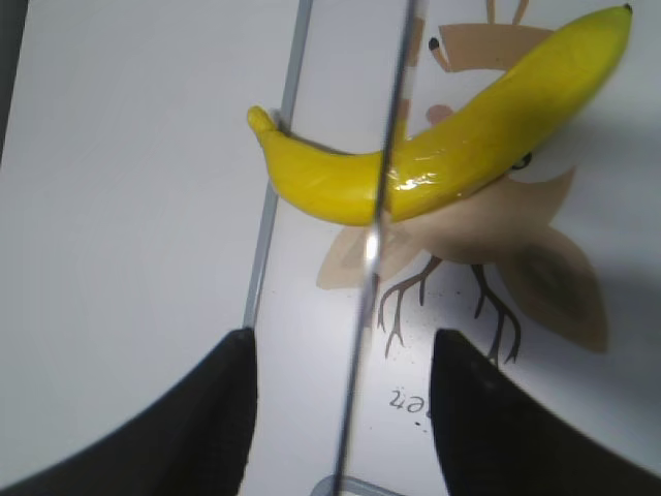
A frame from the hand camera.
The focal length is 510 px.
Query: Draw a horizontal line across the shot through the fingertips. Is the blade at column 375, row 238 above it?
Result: yes
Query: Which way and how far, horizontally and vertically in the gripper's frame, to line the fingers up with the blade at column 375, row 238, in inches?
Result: right 0.7 and down 0.9
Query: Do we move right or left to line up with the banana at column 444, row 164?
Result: right
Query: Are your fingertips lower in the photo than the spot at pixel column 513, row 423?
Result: no
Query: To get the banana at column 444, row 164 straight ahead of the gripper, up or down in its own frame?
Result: up
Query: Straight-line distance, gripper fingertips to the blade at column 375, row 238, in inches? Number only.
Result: 5.8
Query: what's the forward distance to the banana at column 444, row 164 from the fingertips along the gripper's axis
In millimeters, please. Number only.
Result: 116
